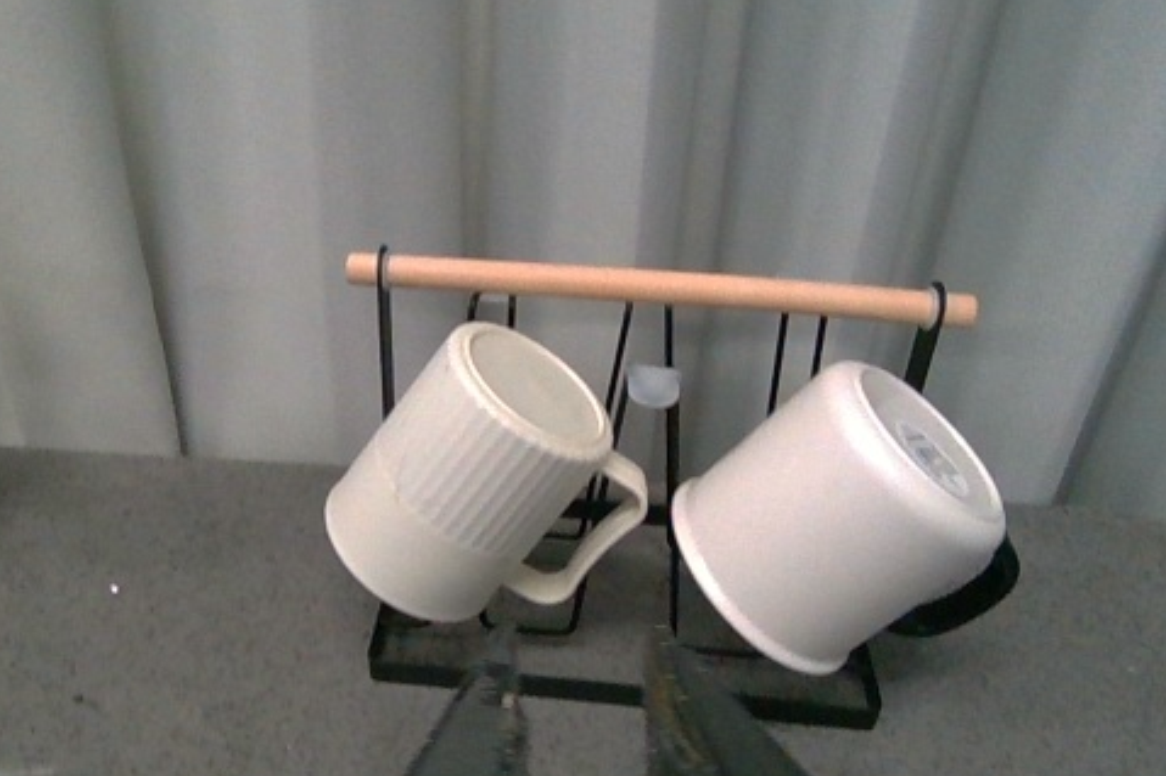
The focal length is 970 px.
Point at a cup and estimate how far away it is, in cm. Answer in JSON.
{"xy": [497, 436], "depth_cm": 34.1}
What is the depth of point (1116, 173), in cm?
46.1
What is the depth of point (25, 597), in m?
0.48
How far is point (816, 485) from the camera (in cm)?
33.6
